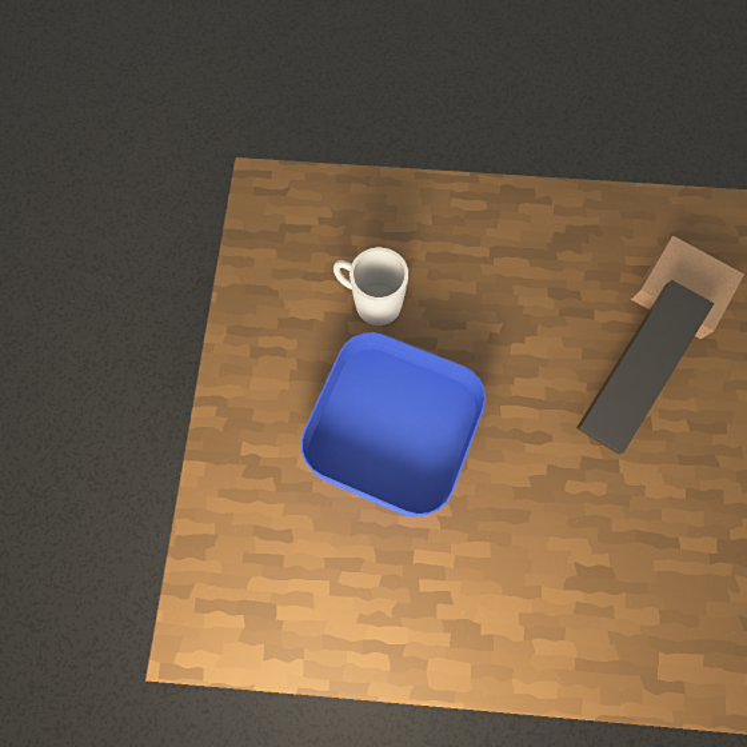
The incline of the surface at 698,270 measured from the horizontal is 0°.
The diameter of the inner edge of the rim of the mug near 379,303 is 0.068 metres.
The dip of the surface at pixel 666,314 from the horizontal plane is 9°.
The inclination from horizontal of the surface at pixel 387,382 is 0°.
